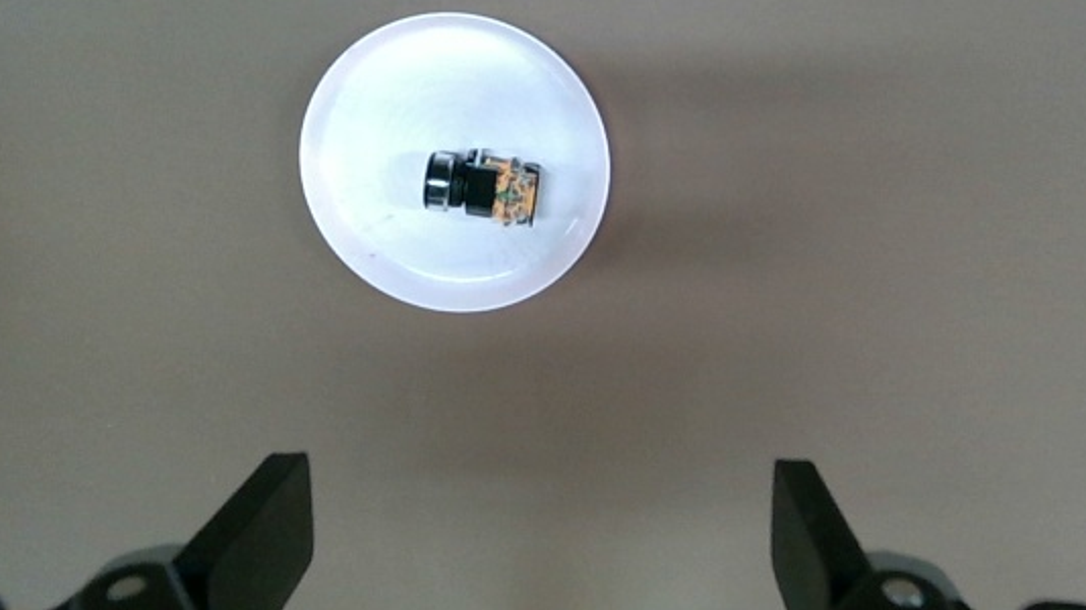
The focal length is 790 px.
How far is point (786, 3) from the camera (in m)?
0.46
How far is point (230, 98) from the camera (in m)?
0.48
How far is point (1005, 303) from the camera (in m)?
0.52
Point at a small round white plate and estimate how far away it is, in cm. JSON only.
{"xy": [436, 82], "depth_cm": 47.4}
